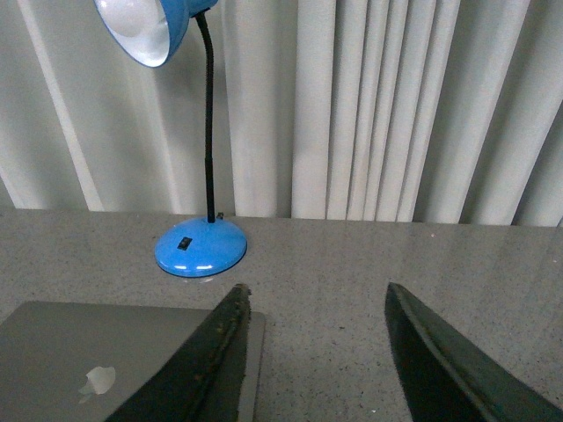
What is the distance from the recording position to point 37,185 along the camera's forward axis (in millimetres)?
638

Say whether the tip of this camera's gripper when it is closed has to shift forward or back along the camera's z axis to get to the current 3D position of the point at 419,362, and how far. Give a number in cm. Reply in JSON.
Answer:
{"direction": "back", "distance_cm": 2.0}

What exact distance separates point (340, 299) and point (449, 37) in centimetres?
36.6

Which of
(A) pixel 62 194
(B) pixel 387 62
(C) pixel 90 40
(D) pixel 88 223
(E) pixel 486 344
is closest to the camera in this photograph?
(E) pixel 486 344

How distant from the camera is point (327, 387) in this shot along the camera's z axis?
350mm

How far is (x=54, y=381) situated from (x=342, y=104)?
1.572ft

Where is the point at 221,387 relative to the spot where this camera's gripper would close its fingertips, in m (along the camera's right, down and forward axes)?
(-0.020, 0.012, -0.031)

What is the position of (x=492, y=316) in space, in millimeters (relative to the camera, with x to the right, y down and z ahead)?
(259, 125, 427)

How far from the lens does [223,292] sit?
46.6cm

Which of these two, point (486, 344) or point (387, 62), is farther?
point (387, 62)

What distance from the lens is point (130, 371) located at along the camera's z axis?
35.5 centimetres

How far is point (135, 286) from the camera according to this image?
47.5 cm

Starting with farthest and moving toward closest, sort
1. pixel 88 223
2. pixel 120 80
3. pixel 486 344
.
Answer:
pixel 88 223
pixel 120 80
pixel 486 344

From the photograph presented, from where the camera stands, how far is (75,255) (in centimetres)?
53.4

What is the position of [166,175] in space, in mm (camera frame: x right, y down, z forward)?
(-199, -69, 604)

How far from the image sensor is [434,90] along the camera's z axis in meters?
0.485

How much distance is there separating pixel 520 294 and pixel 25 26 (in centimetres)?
79.1

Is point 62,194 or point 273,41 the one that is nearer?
point 273,41

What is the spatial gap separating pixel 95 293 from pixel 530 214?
70.8 cm

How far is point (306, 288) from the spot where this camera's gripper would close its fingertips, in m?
0.380

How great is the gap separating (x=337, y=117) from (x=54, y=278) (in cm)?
46.7

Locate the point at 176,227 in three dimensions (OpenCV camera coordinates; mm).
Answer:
(-170, 19, 564)

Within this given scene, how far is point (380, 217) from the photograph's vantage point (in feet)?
2.035

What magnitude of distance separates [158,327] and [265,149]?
1.014 ft

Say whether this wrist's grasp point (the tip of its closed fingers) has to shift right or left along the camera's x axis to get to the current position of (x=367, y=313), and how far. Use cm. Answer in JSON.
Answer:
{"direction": "right", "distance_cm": 9.8}

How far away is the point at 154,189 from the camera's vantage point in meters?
0.661

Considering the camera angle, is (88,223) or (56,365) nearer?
(56,365)
